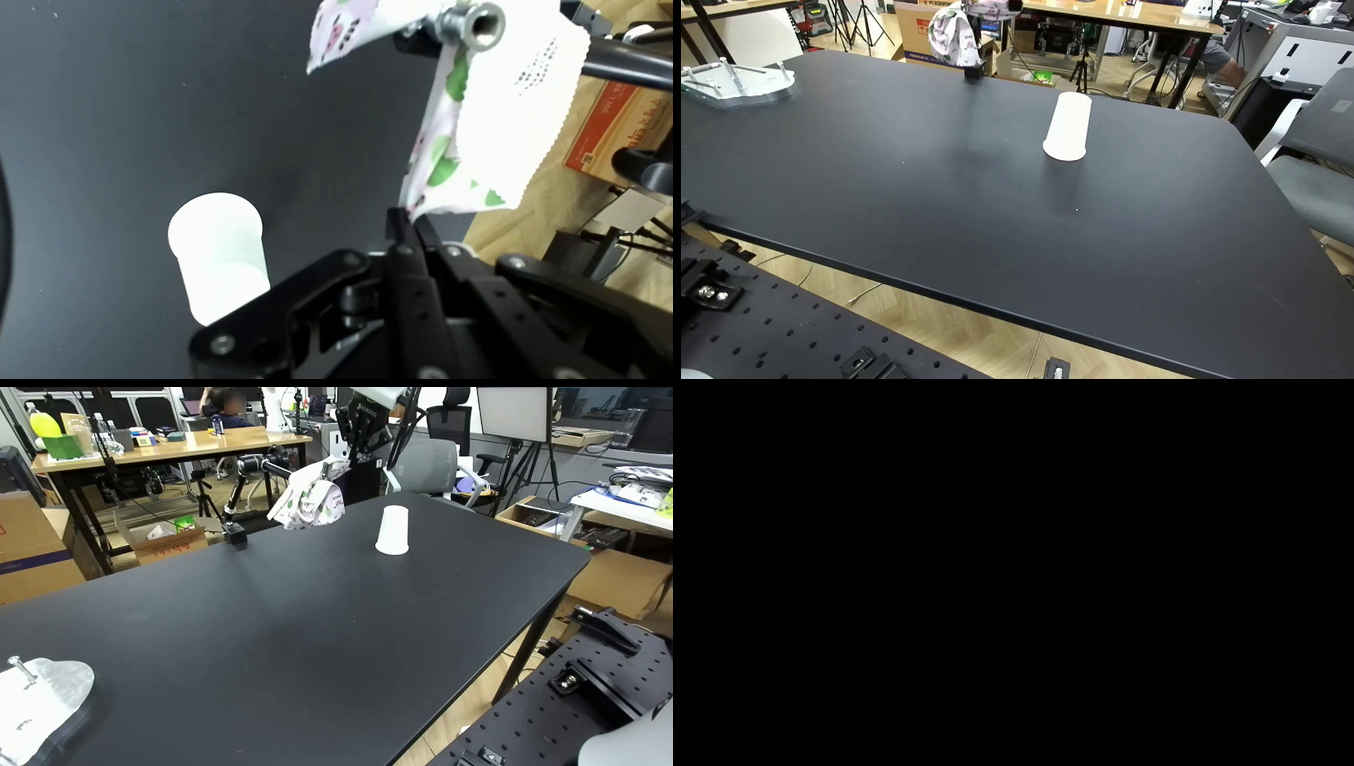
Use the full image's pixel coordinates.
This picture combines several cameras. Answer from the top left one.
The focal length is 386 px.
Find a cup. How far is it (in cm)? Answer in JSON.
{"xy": [220, 258], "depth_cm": 30.3}
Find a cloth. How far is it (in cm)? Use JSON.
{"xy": [505, 120], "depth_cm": 14.0}
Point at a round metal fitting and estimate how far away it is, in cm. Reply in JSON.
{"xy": [481, 26], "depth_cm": 12.5}
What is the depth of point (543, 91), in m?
0.138
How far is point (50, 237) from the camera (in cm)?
33.5
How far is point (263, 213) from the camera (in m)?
0.402
